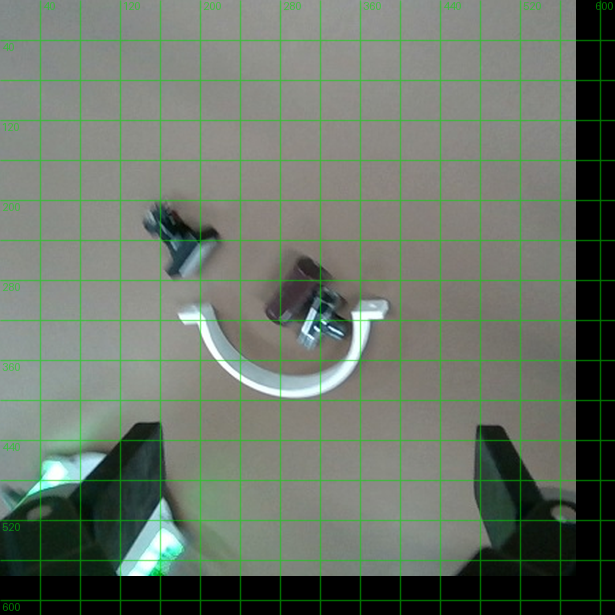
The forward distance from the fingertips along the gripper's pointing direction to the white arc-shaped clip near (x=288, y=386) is 342mm.
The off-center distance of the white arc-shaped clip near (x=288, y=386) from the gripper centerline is 52mm to the left.
